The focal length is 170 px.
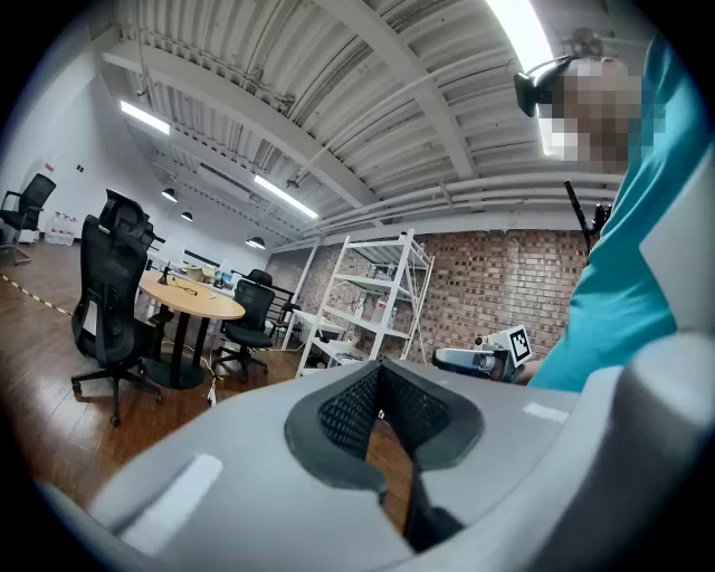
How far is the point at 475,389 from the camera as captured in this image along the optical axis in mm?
62

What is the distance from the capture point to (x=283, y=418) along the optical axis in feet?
0.164

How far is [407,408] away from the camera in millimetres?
77

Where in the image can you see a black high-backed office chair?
(112, 296)

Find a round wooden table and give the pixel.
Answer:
[192,299]

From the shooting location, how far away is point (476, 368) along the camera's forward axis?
0.778 ft

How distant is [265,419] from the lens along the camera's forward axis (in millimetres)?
48

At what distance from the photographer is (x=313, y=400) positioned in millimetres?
63

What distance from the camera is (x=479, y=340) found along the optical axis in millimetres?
303

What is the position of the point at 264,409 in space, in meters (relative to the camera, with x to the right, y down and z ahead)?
(-0.038, 0.053, 0.053)

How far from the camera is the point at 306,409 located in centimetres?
5.8
